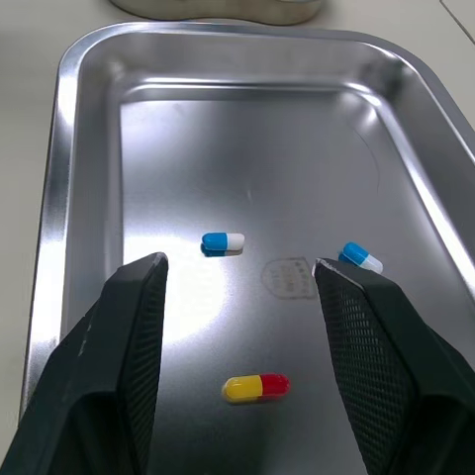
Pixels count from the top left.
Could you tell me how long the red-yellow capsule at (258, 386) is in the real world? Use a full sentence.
Taking its longest dimension, the red-yellow capsule at (258, 386) measures about 2.4 centimetres.
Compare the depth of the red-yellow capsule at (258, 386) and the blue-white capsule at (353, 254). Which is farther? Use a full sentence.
In this photo, of the red-yellow capsule at (258, 386) and the blue-white capsule at (353, 254), the more distant one is the blue-white capsule.
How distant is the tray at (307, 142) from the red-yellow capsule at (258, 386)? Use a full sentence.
The red-yellow capsule at (258, 386) and the tray at (307, 142) sit about 13.4 centimetres from each other.
